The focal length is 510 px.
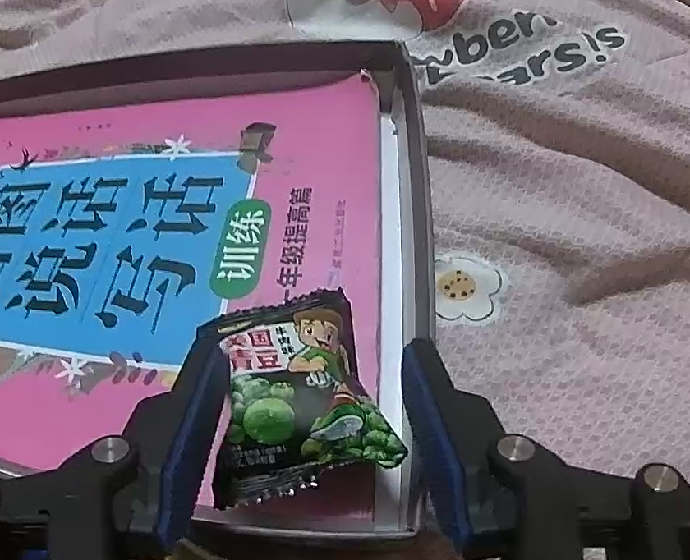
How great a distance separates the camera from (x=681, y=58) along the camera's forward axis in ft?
0.76

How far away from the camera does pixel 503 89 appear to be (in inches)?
8.70

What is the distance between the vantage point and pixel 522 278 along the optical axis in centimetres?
18.4

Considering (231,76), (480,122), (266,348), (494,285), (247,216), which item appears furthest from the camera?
(231,76)

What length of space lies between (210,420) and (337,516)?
0.168 feet

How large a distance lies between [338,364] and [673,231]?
0.474ft

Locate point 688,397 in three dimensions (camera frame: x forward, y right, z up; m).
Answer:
(0.136, 0.114, -0.042)

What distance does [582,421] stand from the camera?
0.470 ft

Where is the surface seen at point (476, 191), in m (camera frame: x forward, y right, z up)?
(0.210, 0.057, 0.037)

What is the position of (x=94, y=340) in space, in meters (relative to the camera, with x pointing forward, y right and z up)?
(0.175, -0.094, -0.025)

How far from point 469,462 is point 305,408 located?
2.26 inches

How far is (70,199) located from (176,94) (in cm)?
8.8

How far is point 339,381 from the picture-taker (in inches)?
5.31

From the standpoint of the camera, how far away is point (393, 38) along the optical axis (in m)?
0.28

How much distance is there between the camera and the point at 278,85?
0.837ft

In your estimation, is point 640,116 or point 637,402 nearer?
point 637,402

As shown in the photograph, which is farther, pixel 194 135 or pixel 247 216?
pixel 194 135

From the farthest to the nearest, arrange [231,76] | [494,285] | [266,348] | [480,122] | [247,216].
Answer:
[231,76] > [480,122] > [247,216] > [494,285] > [266,348]

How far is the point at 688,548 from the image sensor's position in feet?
0.18

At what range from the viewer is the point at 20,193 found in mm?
229

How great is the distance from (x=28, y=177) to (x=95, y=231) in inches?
3.02

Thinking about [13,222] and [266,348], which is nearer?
[266,348]

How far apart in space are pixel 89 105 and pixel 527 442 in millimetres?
295
